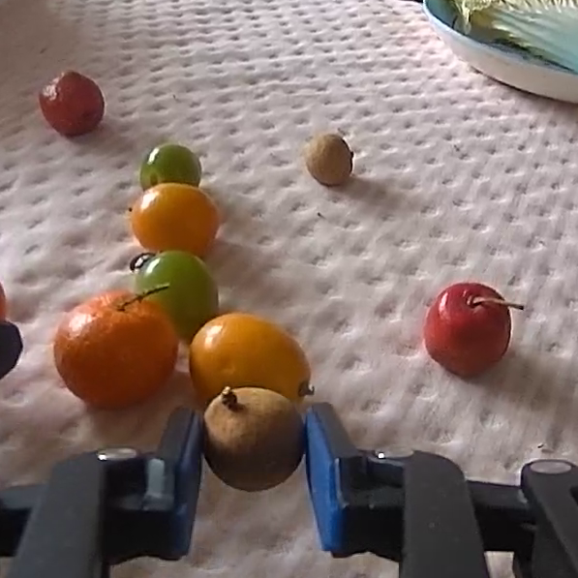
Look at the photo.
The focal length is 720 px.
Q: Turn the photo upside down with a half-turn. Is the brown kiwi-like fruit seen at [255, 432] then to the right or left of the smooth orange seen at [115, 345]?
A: left
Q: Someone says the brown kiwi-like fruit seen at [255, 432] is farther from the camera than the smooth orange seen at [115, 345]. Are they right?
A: no
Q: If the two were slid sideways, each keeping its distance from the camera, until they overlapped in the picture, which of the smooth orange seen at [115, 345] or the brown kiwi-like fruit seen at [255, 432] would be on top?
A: the brown kiwi-like fruit
